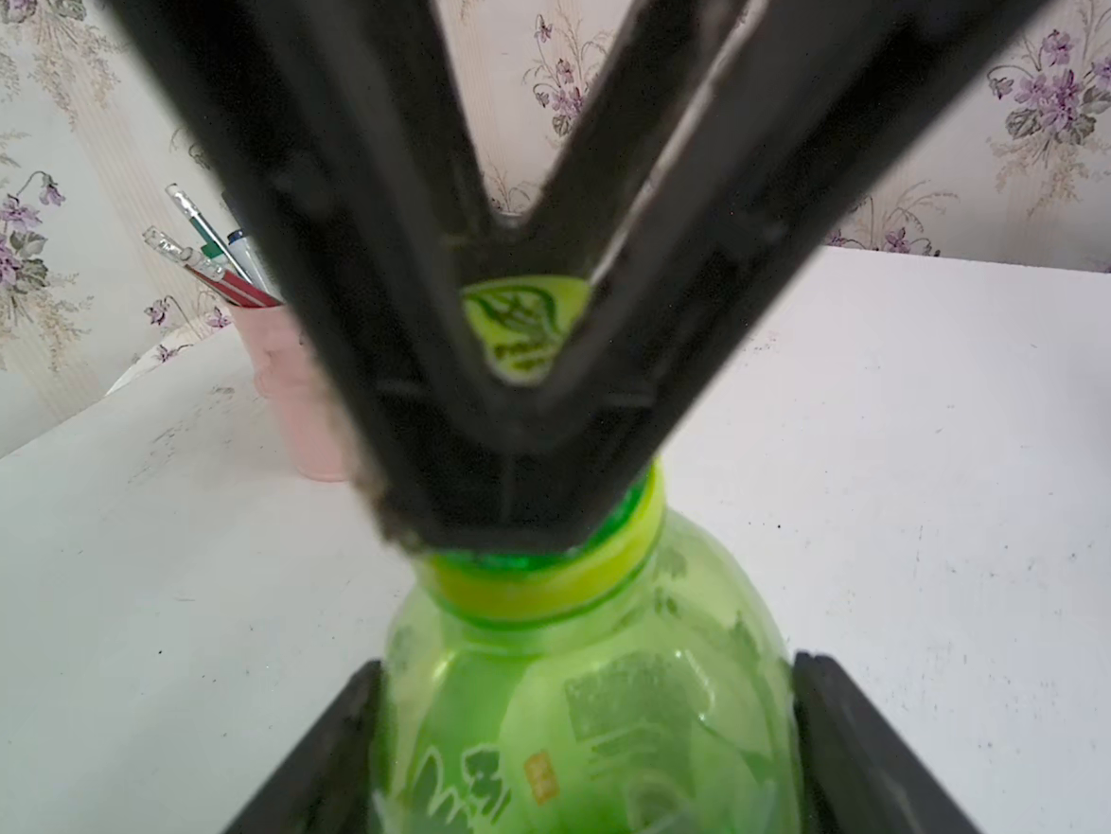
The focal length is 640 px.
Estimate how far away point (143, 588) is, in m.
0.338
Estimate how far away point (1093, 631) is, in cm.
26.7
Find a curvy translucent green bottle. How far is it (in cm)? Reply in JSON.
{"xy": [585, 740], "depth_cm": 7.5}
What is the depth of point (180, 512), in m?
0.383
